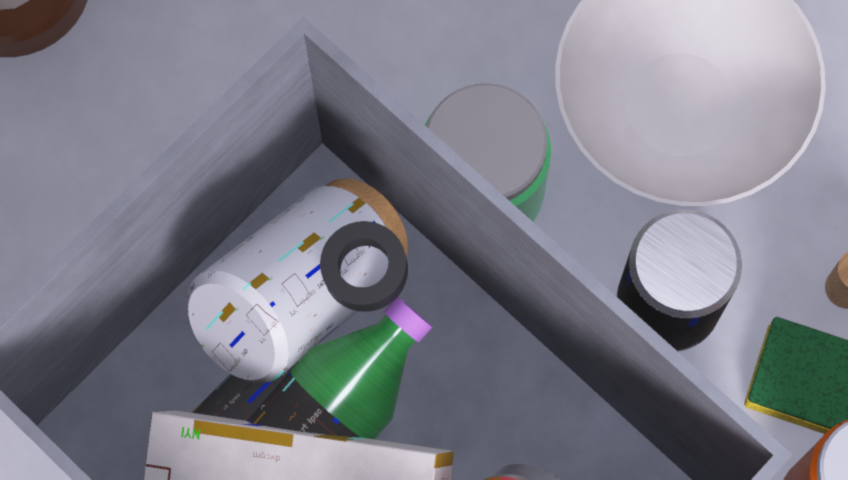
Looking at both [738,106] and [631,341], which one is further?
[738,106]

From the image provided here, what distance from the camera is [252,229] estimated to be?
1.476 metres

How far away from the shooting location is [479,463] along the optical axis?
1.430m

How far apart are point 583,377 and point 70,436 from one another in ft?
1.174

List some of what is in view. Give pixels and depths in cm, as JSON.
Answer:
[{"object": "can", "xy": [681, 275], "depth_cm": 135.4}, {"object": "jar", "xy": [285, 283], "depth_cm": 130.1}]

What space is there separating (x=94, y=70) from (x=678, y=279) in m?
0.462

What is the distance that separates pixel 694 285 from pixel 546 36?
0.258m

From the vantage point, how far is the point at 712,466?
1349mm

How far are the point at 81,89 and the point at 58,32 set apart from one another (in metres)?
0.044

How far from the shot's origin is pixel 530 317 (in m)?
1.417

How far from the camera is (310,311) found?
1310mm

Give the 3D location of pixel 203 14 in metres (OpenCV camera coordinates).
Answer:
(-0.162, -0.166, 1.524)

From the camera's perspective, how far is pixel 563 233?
147.7 centimetres

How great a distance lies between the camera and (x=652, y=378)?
1.289 metres

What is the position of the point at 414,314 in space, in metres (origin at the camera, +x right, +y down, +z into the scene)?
(-0.006, 0.047, 1.310)

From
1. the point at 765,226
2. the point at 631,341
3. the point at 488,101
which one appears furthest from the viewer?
the point at 765,226

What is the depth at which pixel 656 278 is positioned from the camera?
135.4 cm

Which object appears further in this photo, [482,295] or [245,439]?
[482,295]
